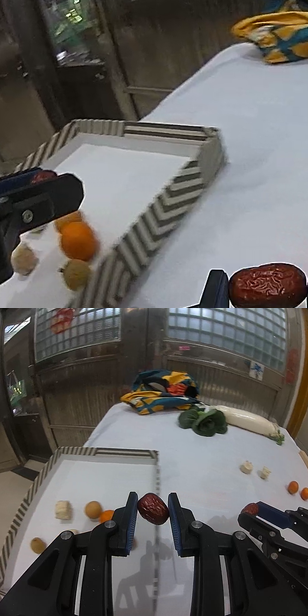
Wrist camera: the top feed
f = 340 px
Question: At what distance from the camera does pixel [170, 241] appear? Reply in plain English.
Answer: 0.253 meters or so.

Question: If you measured straight from pixel [210, 267] to pixel [170, 241] with a ruler, what would you get? Reply in plain English.
Answer: That's roughly 0.043 meters.

Question: Depth reading at pixel [261, 145]? Reply in plain English.
Answer: The depth is 0.318 meters.

Question: Pixel [162, 184] from pixel [142, 223], distance? Reply in plain English.
Answer: Somewhere around 0.088 meters.

Question: Which would the camera see as farther away: pixel [49, 265] or pixel [210, 267]? Reply in plain English.
Answer: Pixel [49, 265] is more distant.

